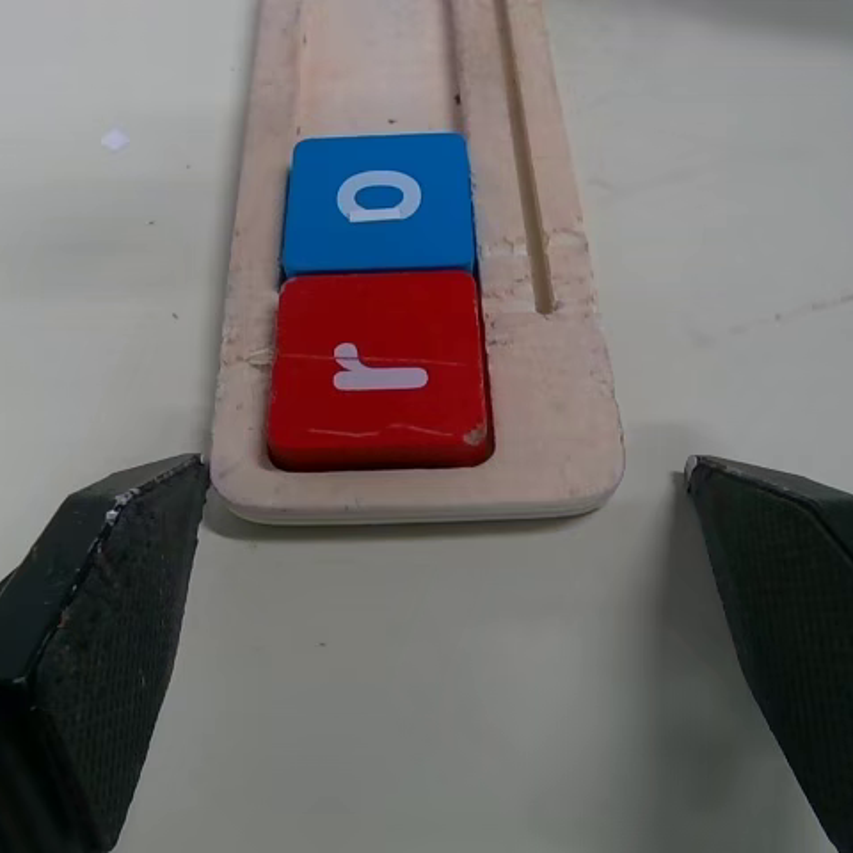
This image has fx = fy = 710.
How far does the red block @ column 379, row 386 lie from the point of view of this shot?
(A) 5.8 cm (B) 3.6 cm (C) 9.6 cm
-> (C)
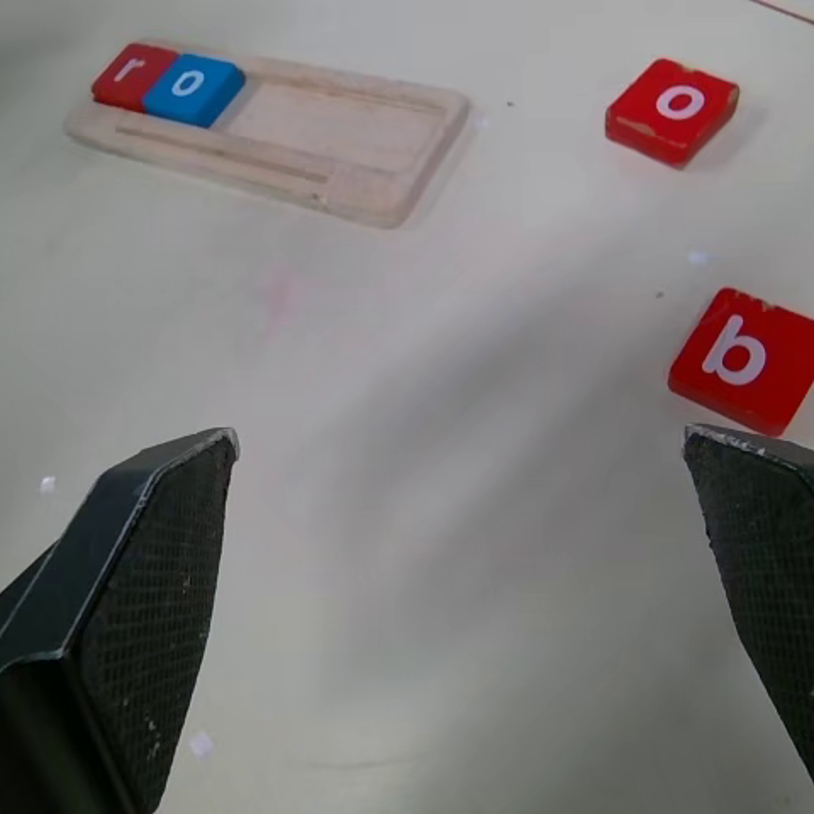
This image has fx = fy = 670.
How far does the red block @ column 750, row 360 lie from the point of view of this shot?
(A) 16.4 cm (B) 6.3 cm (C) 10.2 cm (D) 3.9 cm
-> (A)
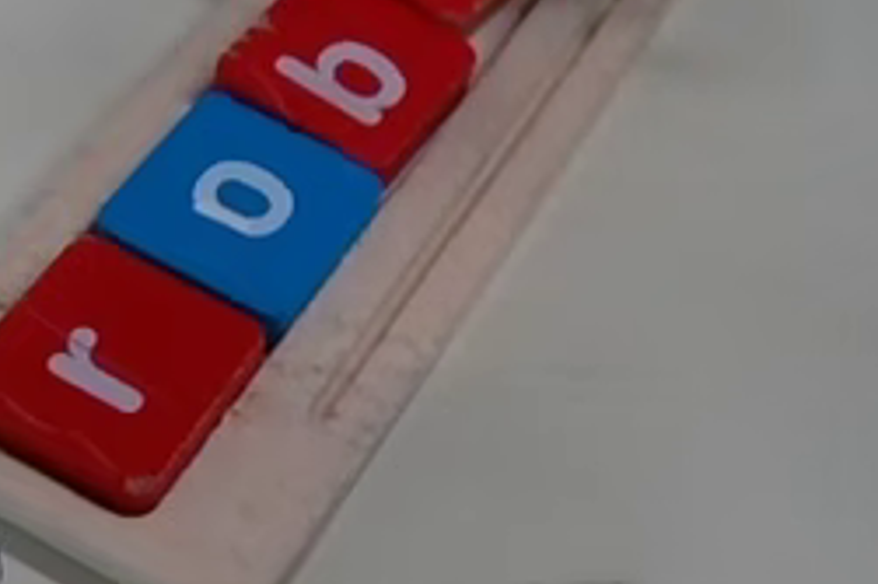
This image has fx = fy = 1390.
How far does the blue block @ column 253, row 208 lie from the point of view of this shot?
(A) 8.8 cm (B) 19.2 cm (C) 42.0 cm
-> (B)
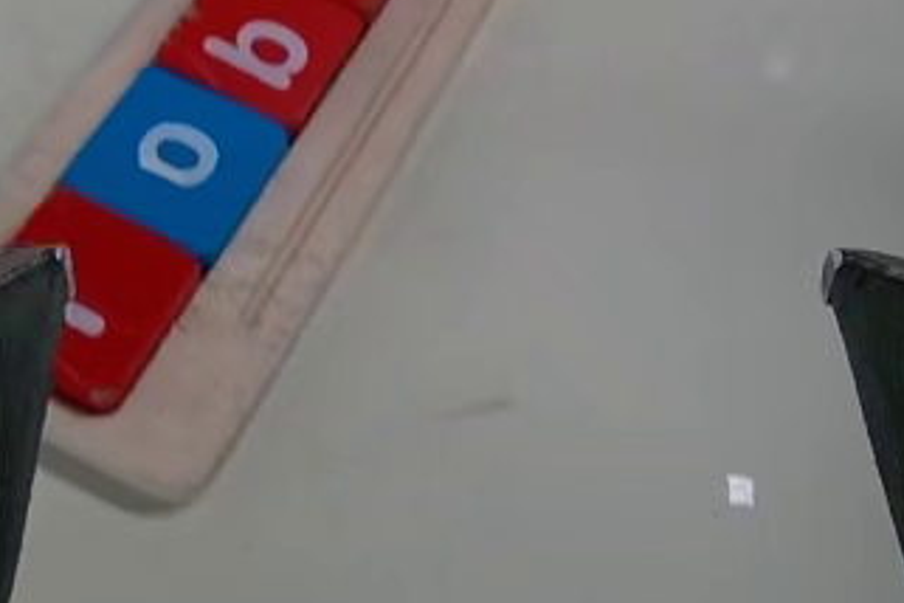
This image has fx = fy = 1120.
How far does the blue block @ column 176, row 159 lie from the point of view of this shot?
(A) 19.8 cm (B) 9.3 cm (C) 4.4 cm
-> (A)
